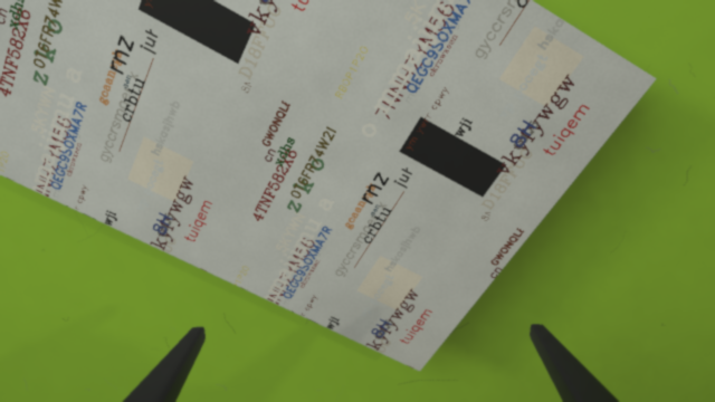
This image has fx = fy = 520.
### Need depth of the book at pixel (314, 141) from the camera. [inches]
7.5 inches.

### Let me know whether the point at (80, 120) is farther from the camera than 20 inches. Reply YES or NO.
NO.

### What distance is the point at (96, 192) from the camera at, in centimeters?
20.5 centimeters.

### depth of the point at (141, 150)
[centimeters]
19.6 centimeters.

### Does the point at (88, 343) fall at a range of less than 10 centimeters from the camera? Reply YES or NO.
NO.

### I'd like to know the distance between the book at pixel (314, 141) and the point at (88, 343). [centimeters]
18.7 centimeters.

